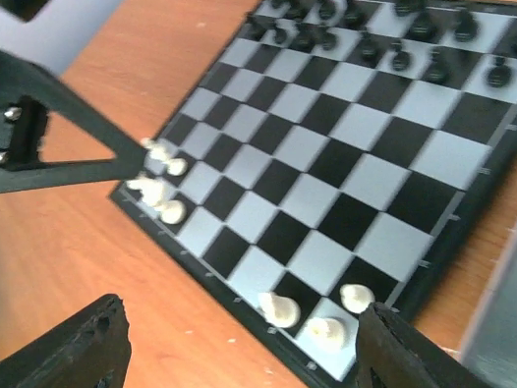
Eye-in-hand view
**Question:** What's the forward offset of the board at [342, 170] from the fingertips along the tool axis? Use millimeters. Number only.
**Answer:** 169

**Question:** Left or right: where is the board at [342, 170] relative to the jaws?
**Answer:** right

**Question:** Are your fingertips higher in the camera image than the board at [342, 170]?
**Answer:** no

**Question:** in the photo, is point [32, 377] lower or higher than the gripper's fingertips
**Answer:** lower

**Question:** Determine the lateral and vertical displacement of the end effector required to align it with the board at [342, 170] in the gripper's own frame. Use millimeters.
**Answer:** right by 66, then down by 41

